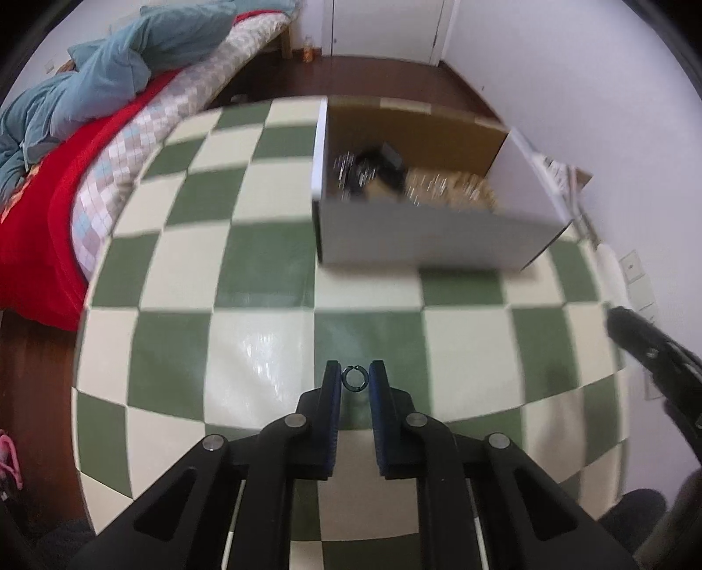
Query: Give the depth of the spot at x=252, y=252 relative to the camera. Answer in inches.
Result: Estimated at 7.8 inches.
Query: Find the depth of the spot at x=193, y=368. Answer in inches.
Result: The spot at x=193, y=368 sits about 6.3 inches away.
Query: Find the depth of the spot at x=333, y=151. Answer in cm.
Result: Estimated at 22.4 centimeters.
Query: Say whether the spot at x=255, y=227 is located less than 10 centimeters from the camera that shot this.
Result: No
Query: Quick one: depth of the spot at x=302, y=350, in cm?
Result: Depth: 17.1 centimeters.
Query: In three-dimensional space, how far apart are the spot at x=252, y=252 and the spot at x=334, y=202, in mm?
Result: roughly 95 millimeters
